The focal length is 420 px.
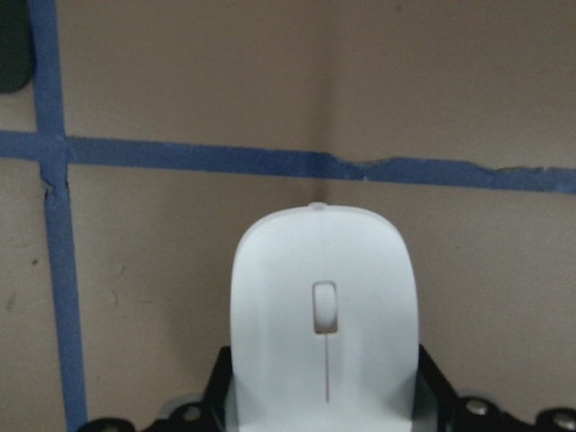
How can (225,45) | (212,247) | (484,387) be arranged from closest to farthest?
1. (225,45)
2. (212,247)
3. (484,387)

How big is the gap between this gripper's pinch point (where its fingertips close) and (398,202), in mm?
70

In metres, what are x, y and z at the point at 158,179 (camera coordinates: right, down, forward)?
(-0.050, -0.014, 0.159)

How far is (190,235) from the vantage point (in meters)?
0.165

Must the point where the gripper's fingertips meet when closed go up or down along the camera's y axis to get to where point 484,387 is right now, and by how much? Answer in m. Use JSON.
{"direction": "down", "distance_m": 0.021}

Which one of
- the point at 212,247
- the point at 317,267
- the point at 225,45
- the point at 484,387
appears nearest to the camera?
the point at 317,267

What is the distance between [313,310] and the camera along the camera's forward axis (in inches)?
4.98

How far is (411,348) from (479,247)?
0.062 meters

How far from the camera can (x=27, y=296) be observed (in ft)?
0.559

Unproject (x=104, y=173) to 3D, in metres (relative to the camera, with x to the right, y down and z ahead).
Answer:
(-0.069, -0.016, 0.157)

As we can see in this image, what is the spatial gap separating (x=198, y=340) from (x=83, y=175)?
0.082 m

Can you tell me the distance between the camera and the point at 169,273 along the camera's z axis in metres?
0.170

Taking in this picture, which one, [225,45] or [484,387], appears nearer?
[225,45]

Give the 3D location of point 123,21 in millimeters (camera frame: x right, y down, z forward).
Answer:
(-57, -67, 142)

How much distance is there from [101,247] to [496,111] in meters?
0.160

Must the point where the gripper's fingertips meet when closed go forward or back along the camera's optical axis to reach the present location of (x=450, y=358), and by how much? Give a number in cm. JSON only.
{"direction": "forward", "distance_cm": 2.6}

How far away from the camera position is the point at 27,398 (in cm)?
18.5

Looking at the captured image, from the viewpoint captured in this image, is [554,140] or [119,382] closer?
[554,140]

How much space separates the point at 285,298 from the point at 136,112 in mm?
86

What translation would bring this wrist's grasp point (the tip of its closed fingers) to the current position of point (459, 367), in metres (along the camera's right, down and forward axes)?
(0.064, 0.010, 0.027)

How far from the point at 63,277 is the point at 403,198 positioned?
5.50 inches

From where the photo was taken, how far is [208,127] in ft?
0.504

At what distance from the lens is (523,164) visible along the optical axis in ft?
0.531

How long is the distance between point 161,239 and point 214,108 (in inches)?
2.19

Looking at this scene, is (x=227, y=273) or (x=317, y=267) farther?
(x=227, y=273)

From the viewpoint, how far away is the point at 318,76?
15.0 centimetres

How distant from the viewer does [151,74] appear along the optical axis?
0.148 metres
